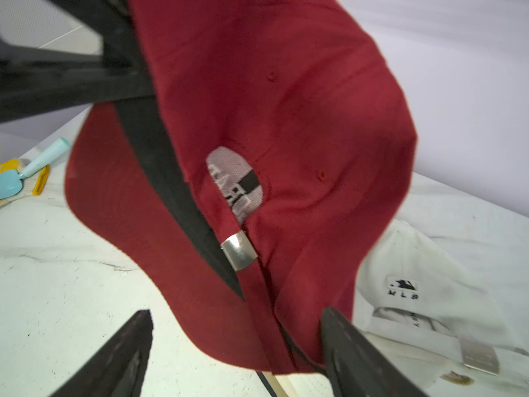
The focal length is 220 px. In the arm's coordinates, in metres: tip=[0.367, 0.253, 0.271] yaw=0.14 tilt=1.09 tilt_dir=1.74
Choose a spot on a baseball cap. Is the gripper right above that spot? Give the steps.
Baseball cap: pixel (284, 112)
Where the gripper would land: (241, 350)
Offset right in the image ≈ 0.031 m
Offset up in the image ≈ 0.104 m
Image right, in the arm's axes = (cos(yaw), sin(yaw)) = (cos(0.14), sin(0.14)) = (0.990, 0.140)
Image up, in the arm's axes = (-sin(yaw), cos(yaw)) = (-0.140, 0.990)
Move = offset right · image right + offset up · image up = 0.031 · (0.990, 0.140) + 0.104 · (-0.140, 0.990) = (0.016, 0.107) m
Target = tip + move = (0.367, 0.253) + (0.016, 0.107) = (0.383, 0.360) m
Distance to move = √(0.016² + 0.107²) = 0.108 m
Lined up (within 0.02 m)? 0.108 ≥ 0.02, so no
